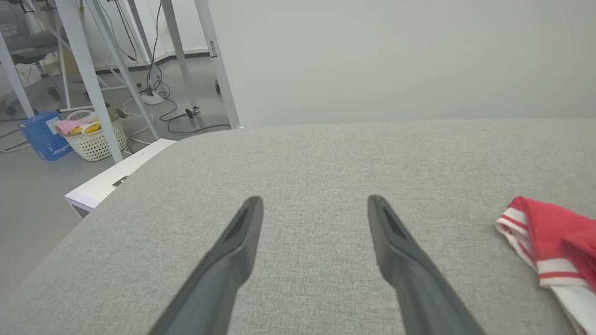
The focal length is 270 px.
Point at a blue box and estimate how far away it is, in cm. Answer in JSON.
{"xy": [49, 143], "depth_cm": 128.0}
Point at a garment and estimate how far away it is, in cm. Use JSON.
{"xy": [577, 248], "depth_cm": 16.2}
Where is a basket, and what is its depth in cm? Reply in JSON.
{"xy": [89, 144], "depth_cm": 119.0}
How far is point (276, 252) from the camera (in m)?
0.221
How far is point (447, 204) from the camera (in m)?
0.237
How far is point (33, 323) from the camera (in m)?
0.198
